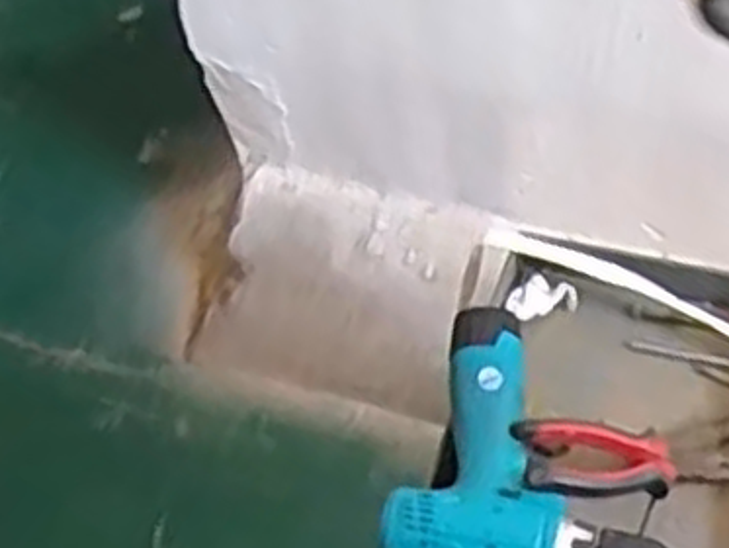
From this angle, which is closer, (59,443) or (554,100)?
(554,100)

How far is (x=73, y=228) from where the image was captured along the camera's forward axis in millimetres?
2158

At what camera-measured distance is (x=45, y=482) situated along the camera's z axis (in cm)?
174.5

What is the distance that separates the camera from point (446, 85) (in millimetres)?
1600

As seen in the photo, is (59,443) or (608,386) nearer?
(608,386)

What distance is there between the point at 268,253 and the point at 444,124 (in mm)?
328

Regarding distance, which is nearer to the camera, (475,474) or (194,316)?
(475,474)

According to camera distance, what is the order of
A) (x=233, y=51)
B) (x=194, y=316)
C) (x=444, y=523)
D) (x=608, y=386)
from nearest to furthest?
(x=444, y=523) → (x=608, y=386) → (x=233, y=51) → (x=194, y=316)

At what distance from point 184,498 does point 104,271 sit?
1.564 ft

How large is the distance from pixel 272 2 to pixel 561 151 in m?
0.41

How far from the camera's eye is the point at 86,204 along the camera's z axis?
7.136ft

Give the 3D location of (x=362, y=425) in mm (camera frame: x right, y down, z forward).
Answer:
(-1, 205, 1741)

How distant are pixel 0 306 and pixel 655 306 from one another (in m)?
1.34

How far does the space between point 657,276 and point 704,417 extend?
0.410ft

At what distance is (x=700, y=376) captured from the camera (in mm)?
952

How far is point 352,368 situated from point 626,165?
1.615 feet

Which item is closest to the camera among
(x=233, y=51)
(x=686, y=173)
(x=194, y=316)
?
(x=686, y=173)

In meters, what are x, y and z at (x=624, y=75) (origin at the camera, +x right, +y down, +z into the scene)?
(0.302, -0.231, 1.449)

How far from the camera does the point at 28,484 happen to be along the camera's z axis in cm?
174.1

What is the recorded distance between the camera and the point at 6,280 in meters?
2.09

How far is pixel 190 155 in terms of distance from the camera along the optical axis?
2030 millimetres

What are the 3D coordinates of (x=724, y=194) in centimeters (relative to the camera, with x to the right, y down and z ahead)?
(43.0, -9.4, 148.5)

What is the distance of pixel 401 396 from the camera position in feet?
6.00
